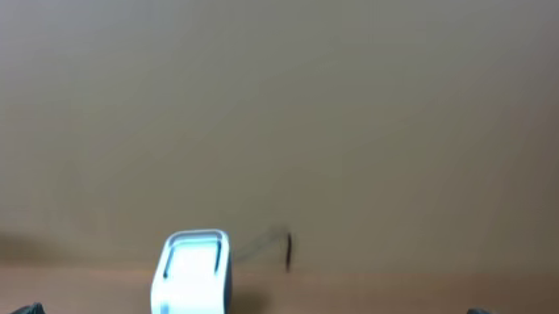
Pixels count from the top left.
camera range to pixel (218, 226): 677 mm
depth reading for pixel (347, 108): 596 mm
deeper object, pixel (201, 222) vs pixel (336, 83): Pixel (201, 222)
